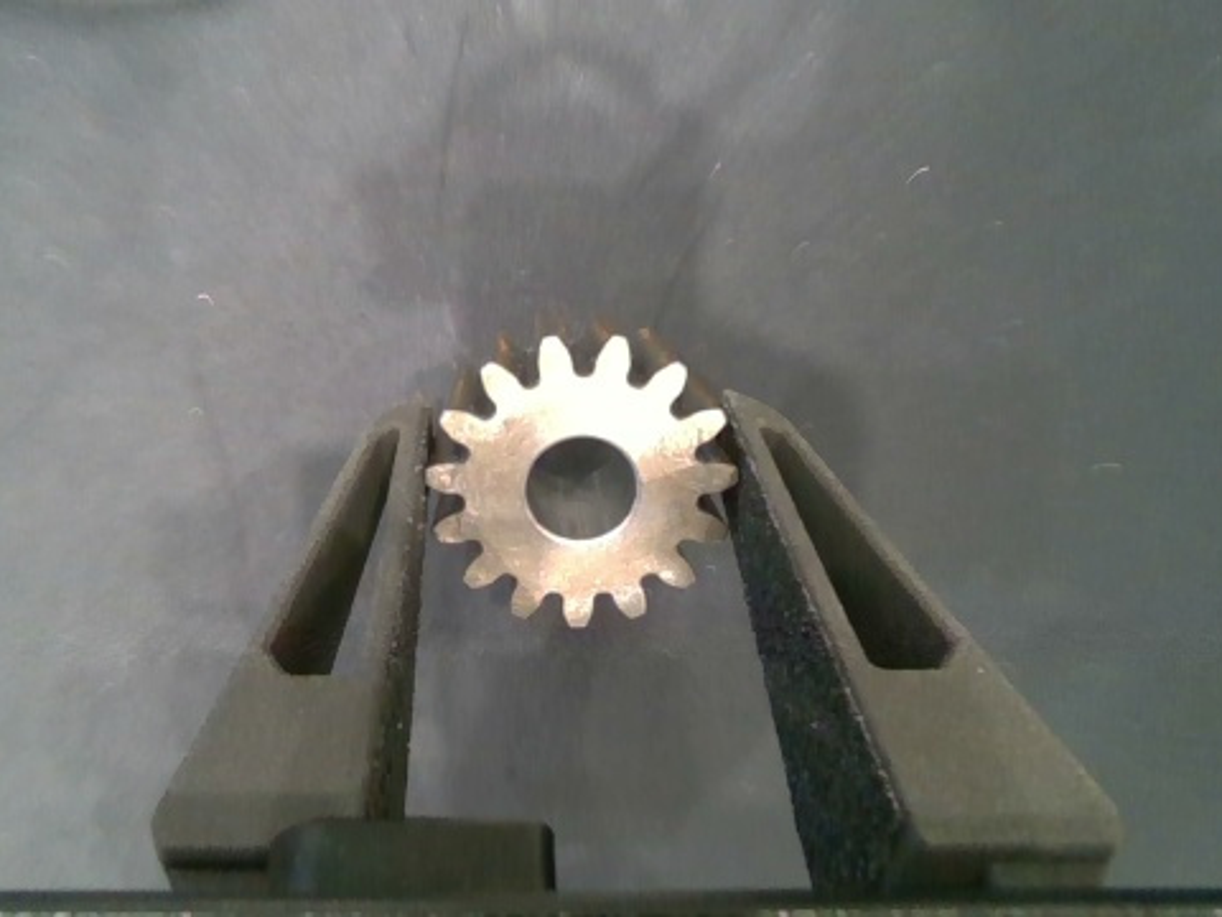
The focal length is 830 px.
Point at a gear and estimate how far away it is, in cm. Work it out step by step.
Location: (612, 411)
Edge pixels: (581, 378), (581, 625)
Span in the image = 625 - 378 = 247 px
Real span: about 3.6 cm
Distance from the camera = focal length * real span / span in the image = 830 * 3.6 / 247 = 12.1 cm
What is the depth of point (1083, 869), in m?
0.061
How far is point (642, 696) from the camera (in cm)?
17.1
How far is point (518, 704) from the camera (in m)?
0.173
